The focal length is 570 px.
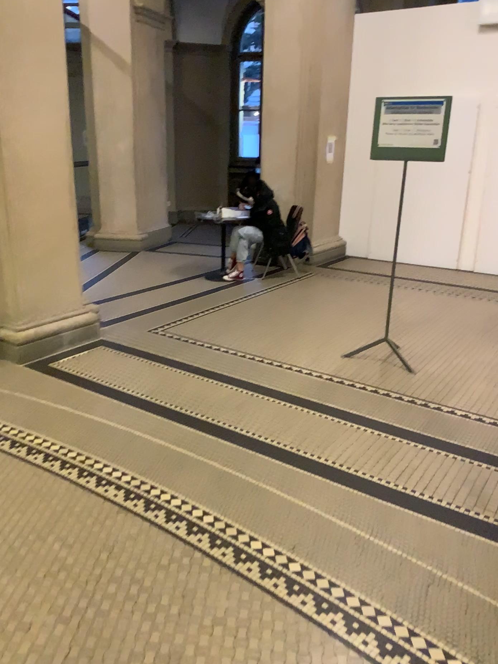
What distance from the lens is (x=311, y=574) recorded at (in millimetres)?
2109

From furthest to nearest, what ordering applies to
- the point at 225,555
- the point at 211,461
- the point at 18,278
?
1. the point at 18,278
2. the point at 211,461
3. the point at 225,555

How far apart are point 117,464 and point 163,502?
0.40 m

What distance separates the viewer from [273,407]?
11.3 ft

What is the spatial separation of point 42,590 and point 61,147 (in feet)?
10.00

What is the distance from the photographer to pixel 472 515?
2470 millimetres

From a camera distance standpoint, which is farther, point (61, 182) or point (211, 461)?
point (61, 182)

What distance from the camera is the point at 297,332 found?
4.73 metres

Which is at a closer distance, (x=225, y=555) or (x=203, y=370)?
(x=225, y=555)

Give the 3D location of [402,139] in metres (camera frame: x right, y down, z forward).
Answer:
(1.02, -1.28, 3.76)

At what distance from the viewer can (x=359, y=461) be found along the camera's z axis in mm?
2879

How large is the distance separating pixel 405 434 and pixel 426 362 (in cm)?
119

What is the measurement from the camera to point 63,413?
10.8ft

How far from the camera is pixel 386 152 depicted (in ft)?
12.6

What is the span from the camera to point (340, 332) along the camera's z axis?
15.6 ft

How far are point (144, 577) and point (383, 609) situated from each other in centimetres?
84

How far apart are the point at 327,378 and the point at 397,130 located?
5.61 feet

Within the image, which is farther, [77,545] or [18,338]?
[18,338]

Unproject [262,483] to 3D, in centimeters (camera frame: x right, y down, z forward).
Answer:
(6, 70, 267)

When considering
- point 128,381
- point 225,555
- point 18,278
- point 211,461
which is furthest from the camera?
point 18,278

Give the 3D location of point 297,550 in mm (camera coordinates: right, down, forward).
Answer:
(189, 848, 2235)

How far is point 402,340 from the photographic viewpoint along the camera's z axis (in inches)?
183

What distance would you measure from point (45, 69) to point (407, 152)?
2.47 meters
